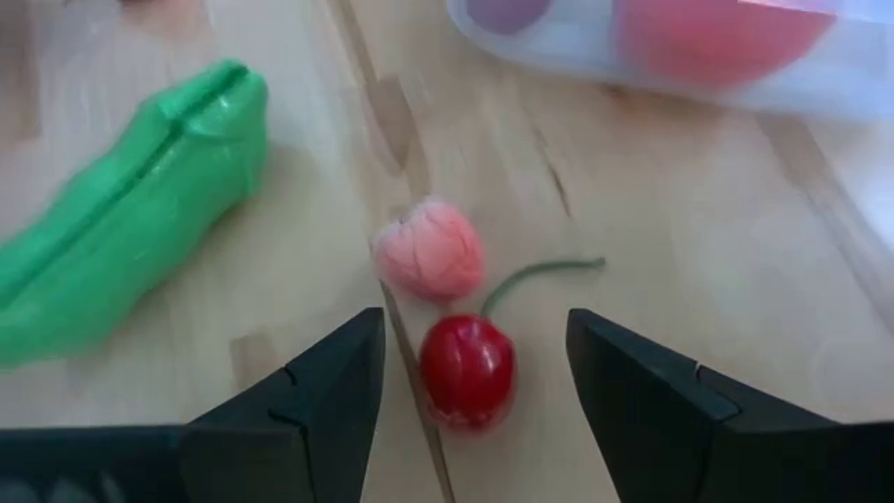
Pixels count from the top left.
### The green pod at 126,222 remains still. In the picture, must the red ball at 467,355 travel down or up to get to it?
up

### Looking at this image, is the pink ball at 426,249 narrow enough for a gripper whose fingers open to 1 cm?
Nope.

### Please say whether the red ball at 467,355 appears left or right of the green pod at 126,222 in the photo.
right

